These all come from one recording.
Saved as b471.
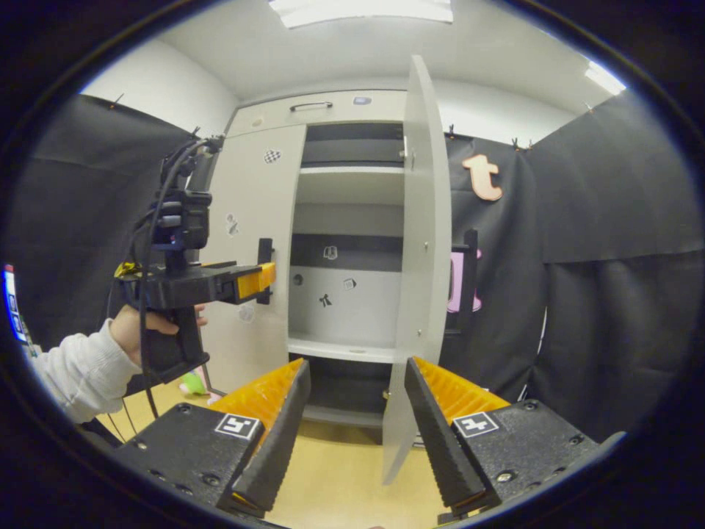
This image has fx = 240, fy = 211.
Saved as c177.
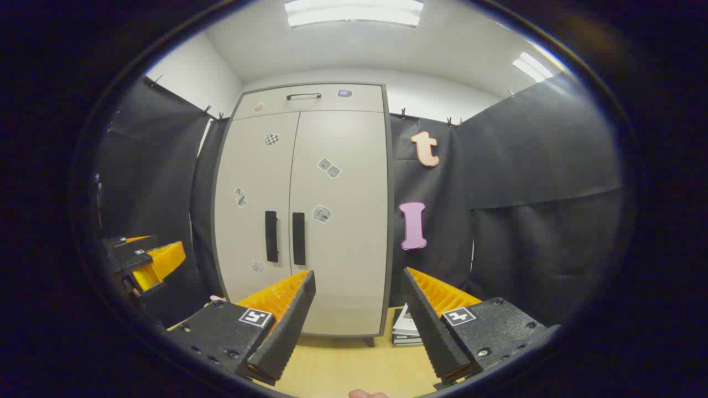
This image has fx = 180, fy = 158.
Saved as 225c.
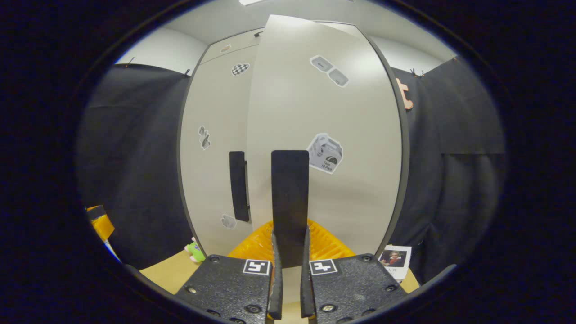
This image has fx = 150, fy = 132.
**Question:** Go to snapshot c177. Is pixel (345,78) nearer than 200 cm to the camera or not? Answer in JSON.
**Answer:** {"answer": true}

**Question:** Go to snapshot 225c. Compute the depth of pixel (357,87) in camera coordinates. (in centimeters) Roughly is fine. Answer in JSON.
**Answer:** {"answer_cm": 17}

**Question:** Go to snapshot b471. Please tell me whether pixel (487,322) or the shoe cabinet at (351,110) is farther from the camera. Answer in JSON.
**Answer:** {"answer": "pixel (487,322)"}

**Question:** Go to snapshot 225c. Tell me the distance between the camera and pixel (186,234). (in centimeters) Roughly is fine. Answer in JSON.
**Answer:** {"answer_cm": 81}

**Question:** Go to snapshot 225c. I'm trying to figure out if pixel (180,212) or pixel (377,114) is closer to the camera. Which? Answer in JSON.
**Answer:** {"answer": "pixel (377,114)"}

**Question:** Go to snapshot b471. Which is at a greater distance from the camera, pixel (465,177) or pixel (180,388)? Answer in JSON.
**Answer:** {"answer": "pixel (465,177)"}

